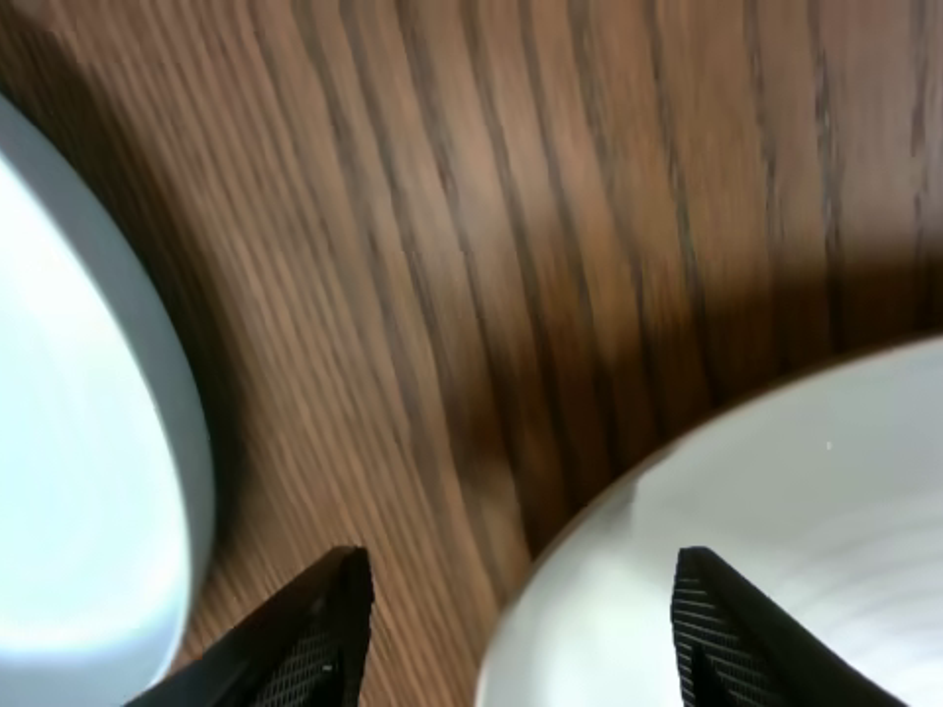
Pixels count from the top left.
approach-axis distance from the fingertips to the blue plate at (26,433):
5 cm.
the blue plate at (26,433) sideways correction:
11 cm to the left.
